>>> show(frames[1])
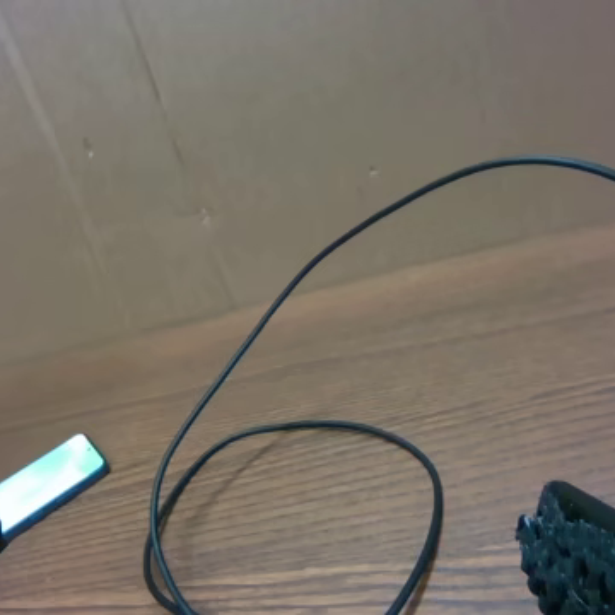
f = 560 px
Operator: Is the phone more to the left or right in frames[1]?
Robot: left
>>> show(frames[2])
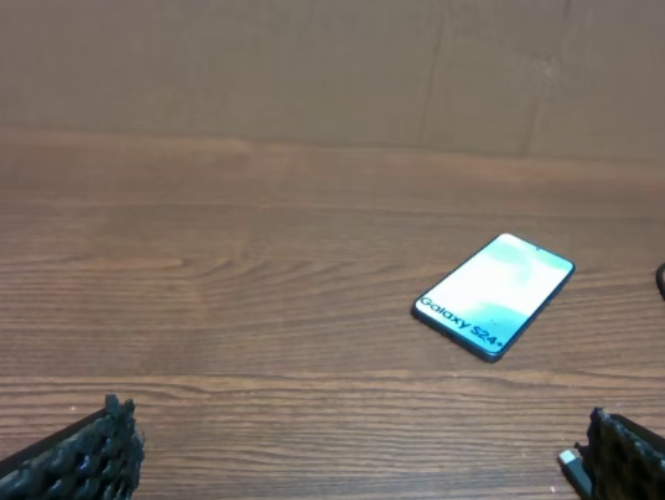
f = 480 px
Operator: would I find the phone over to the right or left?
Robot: right
